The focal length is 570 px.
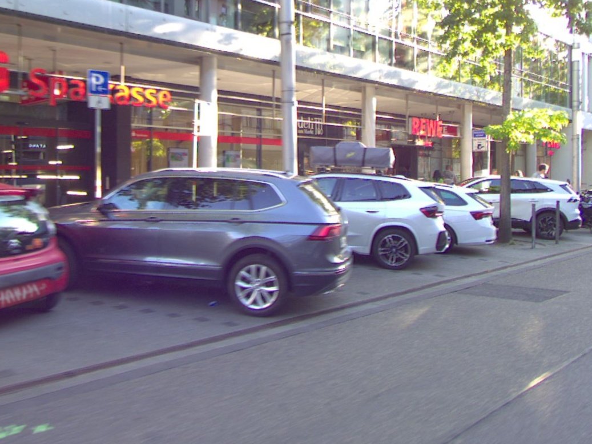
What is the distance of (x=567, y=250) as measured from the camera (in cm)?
1354

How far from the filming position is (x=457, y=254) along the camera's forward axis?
477 inches

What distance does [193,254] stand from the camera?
6785 millimetres

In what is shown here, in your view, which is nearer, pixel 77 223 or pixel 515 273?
pixel 77 223

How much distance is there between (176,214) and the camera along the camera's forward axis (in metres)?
6.80

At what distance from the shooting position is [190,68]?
1342cm

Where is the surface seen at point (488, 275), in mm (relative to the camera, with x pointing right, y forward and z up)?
(3045, 9858, -811)

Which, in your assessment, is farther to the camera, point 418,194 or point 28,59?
point 28,59

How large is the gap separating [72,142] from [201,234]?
1007 centimetres

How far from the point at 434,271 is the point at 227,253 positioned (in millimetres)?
4594

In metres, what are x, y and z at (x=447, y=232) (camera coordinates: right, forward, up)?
(2.58, 10.43, -0.15)

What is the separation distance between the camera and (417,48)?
60.3 feet

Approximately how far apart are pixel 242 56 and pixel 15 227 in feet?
26.7

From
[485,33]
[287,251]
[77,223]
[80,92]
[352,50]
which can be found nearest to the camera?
[287,251]

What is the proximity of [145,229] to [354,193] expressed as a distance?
4670 mm

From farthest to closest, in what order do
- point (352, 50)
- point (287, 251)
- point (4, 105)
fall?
1. point (352, 50)
2. point (4, 105)
3. point (287, 251)

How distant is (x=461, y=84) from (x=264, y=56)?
9.70m

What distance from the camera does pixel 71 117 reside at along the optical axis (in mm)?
15424

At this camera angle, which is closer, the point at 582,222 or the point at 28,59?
the point at 28,59

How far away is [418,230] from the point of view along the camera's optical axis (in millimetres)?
10294

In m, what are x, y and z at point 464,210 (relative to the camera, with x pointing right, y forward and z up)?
(3.42, 12.40, 0.24)

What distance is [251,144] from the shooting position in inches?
804

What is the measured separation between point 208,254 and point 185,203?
2.29 feet
